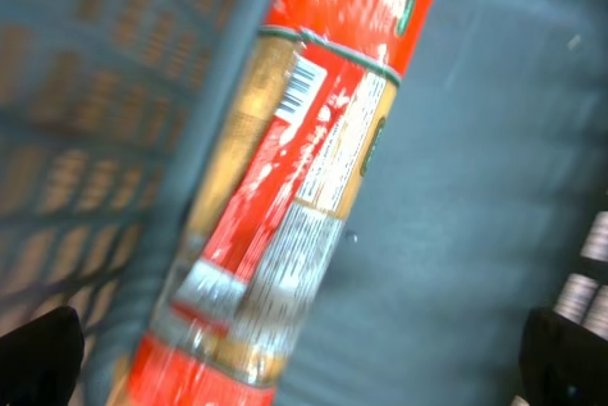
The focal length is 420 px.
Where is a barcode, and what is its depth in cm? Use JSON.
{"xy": [309, 74], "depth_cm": 21.4}
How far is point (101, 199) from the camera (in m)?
0.20
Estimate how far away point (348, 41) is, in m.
0.22
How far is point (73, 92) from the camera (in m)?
0.15
